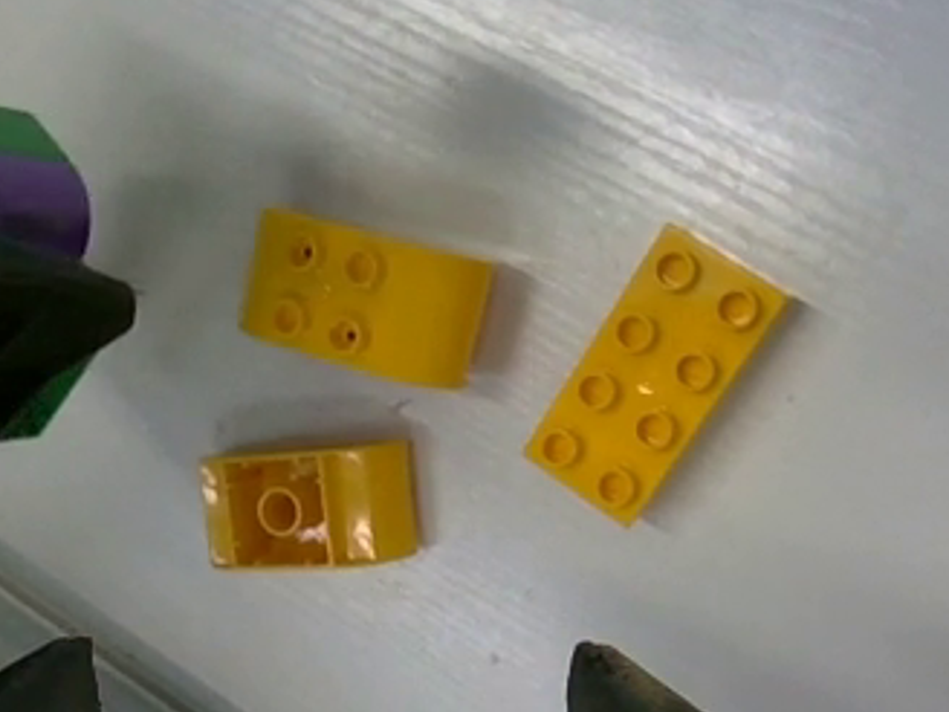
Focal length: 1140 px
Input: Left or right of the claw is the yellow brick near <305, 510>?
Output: Easy: left.
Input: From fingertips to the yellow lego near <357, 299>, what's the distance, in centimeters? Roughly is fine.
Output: Approximately 14 centimeters.
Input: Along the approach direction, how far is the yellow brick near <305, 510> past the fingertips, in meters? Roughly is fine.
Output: Still 0.12 meters.
